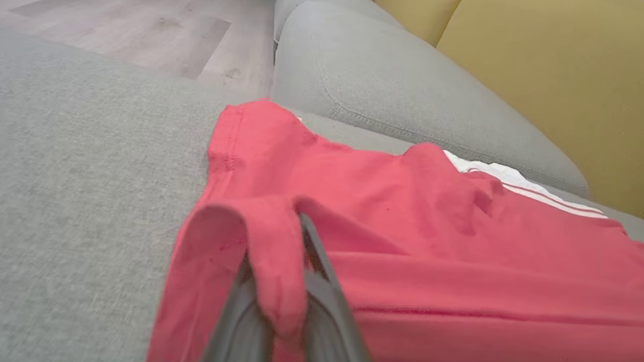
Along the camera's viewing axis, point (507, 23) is 47.2 inches out.
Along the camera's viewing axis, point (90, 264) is 5.8 inches out.
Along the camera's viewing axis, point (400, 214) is 10.0 inches out.
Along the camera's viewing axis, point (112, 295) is 5.5 inches out.
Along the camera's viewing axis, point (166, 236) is 6.8 inches out.
